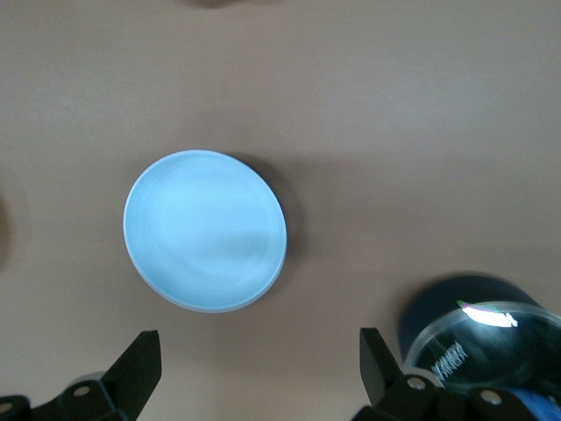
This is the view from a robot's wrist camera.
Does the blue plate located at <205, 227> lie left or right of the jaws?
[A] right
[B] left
B
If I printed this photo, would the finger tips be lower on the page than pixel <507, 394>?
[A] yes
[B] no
B
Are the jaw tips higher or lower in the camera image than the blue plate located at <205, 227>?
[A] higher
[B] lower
B
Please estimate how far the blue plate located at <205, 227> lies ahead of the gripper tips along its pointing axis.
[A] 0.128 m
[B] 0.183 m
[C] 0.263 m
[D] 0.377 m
C
